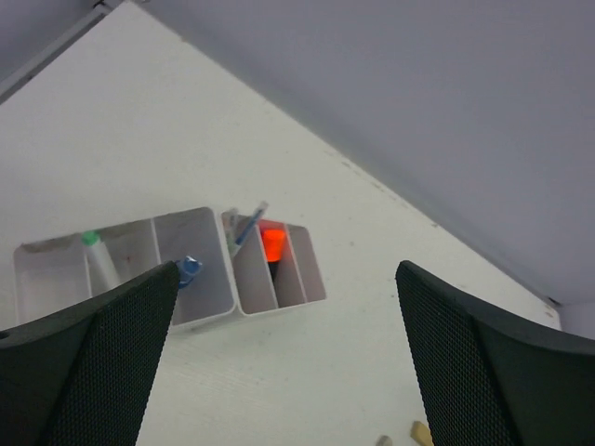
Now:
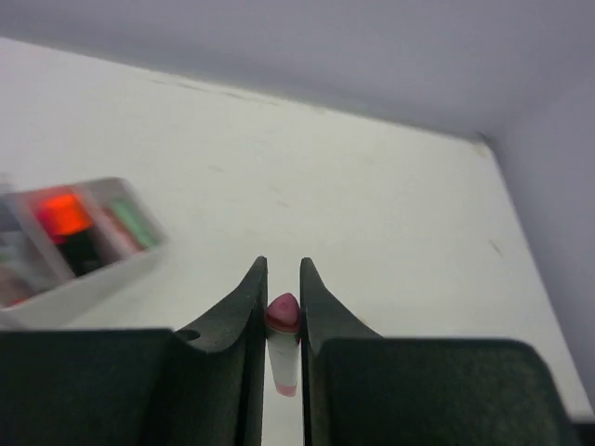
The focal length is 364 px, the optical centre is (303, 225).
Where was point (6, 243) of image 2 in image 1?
[240, 256]
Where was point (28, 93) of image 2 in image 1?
[240, 123]
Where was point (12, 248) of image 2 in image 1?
[241, 261]
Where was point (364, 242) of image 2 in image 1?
hidden
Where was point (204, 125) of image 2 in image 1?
[351, 200]
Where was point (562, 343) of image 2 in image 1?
out of view
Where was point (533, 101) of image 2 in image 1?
out of view
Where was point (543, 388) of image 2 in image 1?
on the gripper
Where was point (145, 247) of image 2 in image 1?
[306, 294]
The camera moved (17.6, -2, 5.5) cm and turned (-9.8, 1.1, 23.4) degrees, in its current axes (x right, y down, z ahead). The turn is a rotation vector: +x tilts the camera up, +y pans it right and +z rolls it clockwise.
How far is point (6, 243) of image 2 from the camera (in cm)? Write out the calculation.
Same point in image 1: (240, 256)
Lens distortion: small
Without the rotation = (240, 256) rotated by (9.8, -1.1, -23.4) degrees = (238, 219)
Shift in x = 238 - 6 = 232 px
Pixels from centre = 238 - 303 = -65 px
Depth = (focal length · move right - pixels from centre · move ahead) / shift = (364 · 17.6 - (-65) · 5.5) / 232 = (6406.4 - (-357.5)) / 232 = 6763.9 / 232 = 29.2 cm
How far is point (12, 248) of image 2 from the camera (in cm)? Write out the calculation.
Same point in image 1: (241, 261)
Lens distortion: small
Without the rotation = (241, 261) rotated by (9.8, -1.1, -23.4) degrees = (241, 223)
Shift in x = 241 - 12 = 229 px
Pixels from centre = 241 - 303 = -62 px
Depth = (focal length · move right - pixels from centre · move ahead) / shift = (364 · 17.6 - (-62) · 5.5) / 229 = (6406.4 - (-341)) / 229 = 6747.4 / 229 = 29.5 cm
